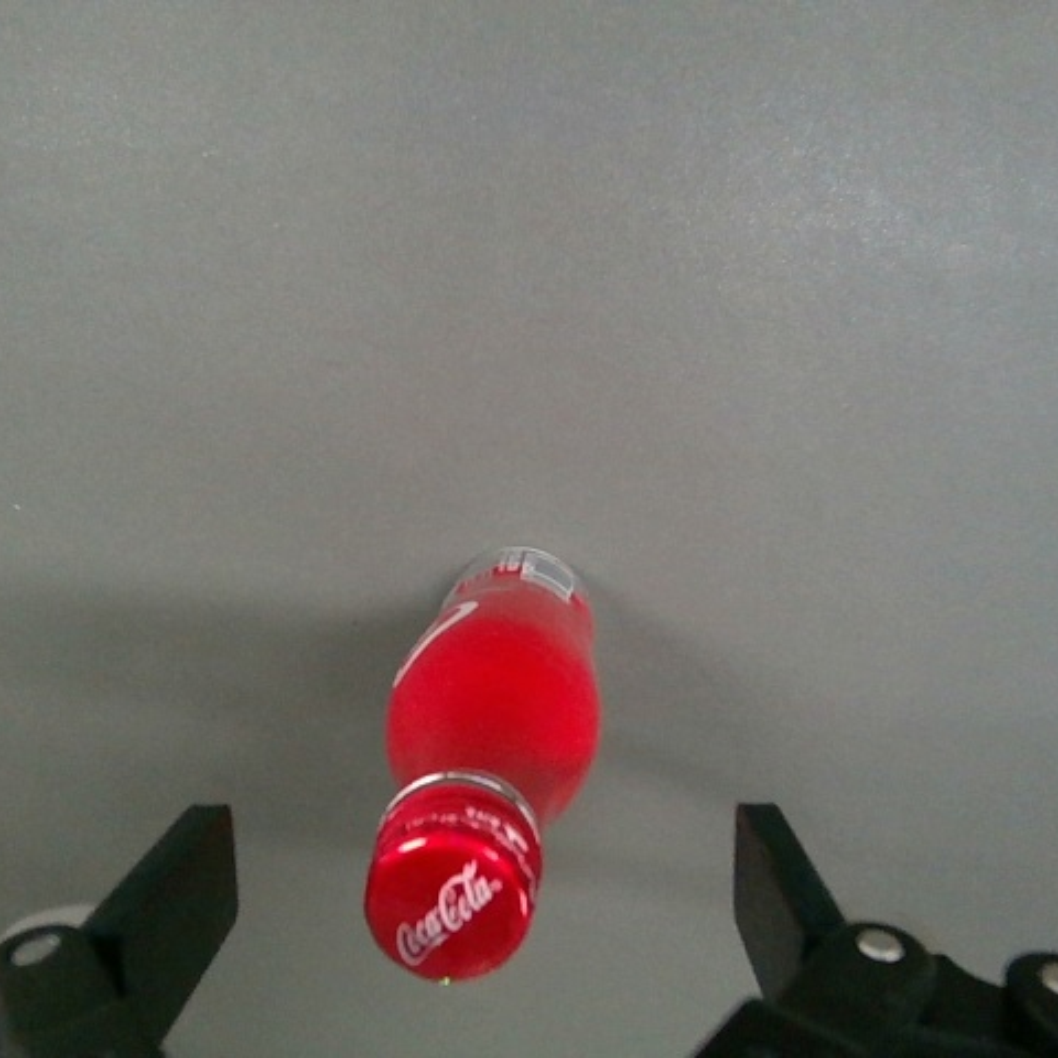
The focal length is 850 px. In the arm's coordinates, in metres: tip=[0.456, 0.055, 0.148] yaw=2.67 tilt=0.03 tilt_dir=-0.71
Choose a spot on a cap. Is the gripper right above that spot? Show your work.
Cap: pixel (455, 904)
Where the gripper would land: (475, 821)
Gap right in the picture ≈ 0.000 m
Gap up in the picture ≈ 0.001 m
Picture right, in the arm's axes = (cos(yaw), sin(yaw)) = (cos(2.67), sin(2.67)) = (-0.891, 0.454)
Picture up, in the arm's axes = (-sin(yaw), cos(yaw)) = (-0.454, -0.891)
Move = gap right × picture right + gap up × picture up = 0.000 × (-0.891, 0.454) + 0.001 × (-0.454, -0.891) = (0.000, -0.001) m
New position = tip + move = (0.456, 0.055) + (0.000, -0.001) = (0.456, 0.054) m
Distance to move = √(0.000² + (-0.001)²) = 0.001 m
Lined up (within 0.02 m)? 0.001 < 0.02, so yes
